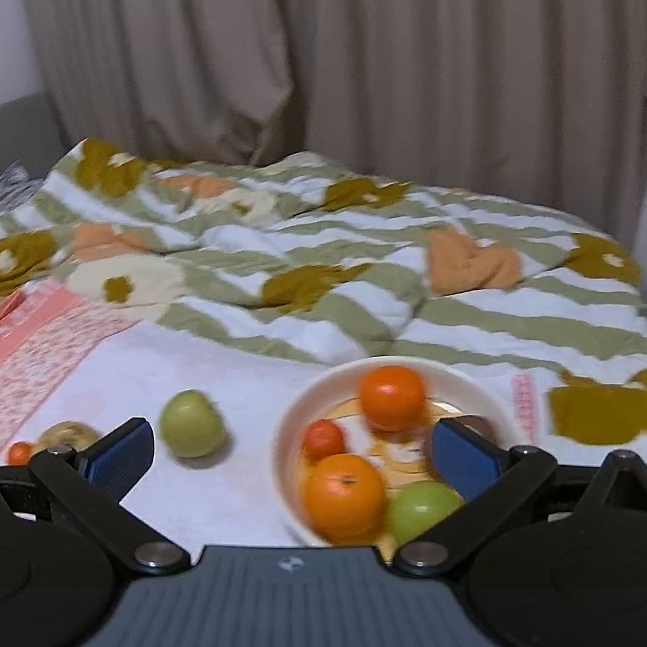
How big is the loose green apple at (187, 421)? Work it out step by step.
Real size ≈ 5.8 cm
Edge pixels: (172, 397), (210, 457)
Size in pixels = √((210 − 172)² + (457 − 397)²) = 71 px
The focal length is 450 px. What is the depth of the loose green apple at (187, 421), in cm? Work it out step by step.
Depth = focal length × real size ÷ size in pixels = 450 × 5.8 ÷ 71 = 36.8 cm
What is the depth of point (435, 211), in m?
1.07
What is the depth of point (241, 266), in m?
0.94
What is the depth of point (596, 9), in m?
0.81
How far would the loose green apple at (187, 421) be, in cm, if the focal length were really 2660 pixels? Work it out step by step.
Depth = focal length × real size ÷ size in pixels = 2660 × 5.8 ÷ 71 = 217.3 cm
